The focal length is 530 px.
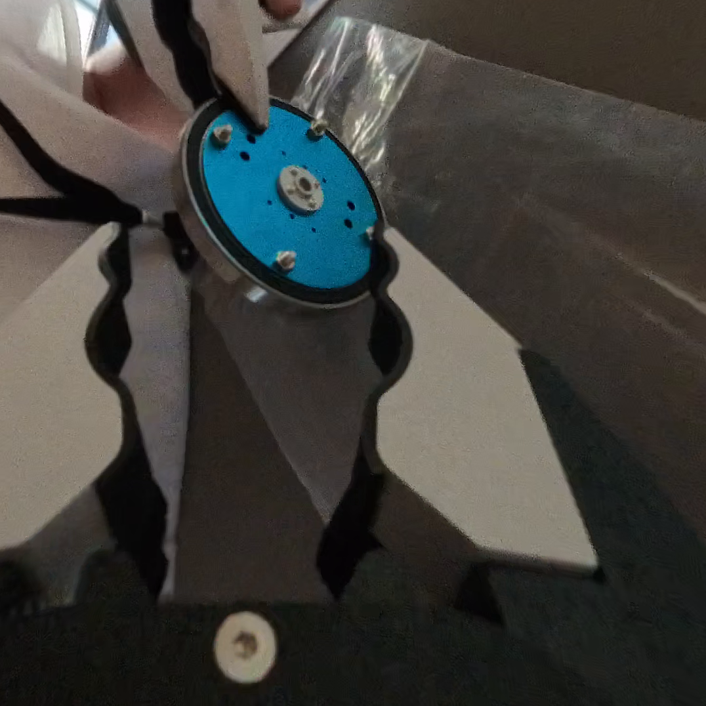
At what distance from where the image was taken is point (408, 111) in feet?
0.773

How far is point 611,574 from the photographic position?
0.070 m

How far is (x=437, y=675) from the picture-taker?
5.4 cm

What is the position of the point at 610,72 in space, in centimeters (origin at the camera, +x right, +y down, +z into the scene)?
(8.3, -9.5, 18.4)

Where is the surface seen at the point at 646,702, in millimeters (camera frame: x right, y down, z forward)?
(26, 31, 60)

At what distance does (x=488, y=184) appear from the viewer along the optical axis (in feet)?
0.661

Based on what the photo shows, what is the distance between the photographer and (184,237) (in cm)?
32.8

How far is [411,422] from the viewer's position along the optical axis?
83mm

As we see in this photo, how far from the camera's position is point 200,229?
0.165 m

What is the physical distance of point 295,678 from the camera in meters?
0.052

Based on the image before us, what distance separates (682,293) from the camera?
157mm

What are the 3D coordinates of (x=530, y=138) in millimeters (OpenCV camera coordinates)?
(61, -79, 195)
